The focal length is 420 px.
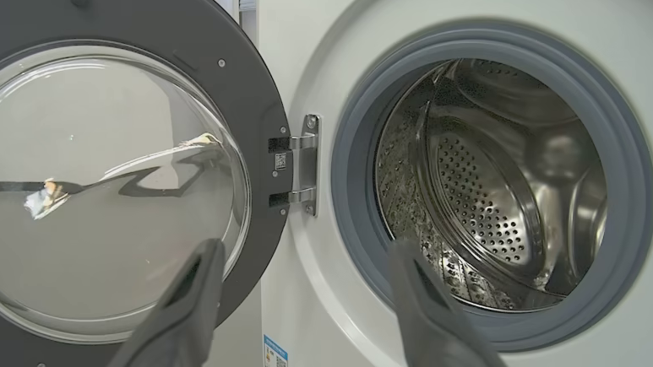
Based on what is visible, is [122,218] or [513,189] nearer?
[122,218]

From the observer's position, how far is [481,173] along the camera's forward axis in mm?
749

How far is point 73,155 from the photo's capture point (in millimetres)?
349

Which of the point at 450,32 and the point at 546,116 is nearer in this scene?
the point at 450,32

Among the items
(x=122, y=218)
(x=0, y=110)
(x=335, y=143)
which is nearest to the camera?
(x=0, y=110)

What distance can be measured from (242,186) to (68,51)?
0.707 feet

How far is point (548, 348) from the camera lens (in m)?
0.402

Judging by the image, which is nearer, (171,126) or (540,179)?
(171,126)

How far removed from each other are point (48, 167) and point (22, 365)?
22.1 cm

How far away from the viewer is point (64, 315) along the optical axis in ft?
1.193

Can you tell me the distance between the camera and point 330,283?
22.82 inches

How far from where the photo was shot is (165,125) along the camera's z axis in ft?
1.272

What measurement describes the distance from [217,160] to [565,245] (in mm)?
590

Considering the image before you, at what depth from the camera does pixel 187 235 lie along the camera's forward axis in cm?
42.8

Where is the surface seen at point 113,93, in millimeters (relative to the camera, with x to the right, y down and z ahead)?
(-195, -82, 359)

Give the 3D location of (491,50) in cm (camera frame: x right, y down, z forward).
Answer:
(14.1, -11.6, 37.1)

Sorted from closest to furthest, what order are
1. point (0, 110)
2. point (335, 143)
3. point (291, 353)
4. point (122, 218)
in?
point (0, 110) < point (122, 218) < point (335, 143) < point (291, 353)

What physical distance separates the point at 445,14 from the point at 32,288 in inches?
17.82

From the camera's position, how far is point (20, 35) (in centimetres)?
32.6

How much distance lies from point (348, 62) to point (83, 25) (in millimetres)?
275

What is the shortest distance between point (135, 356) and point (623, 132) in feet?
1.211

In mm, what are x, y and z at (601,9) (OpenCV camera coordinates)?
(200, -128, 315)

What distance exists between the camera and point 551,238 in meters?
0.723
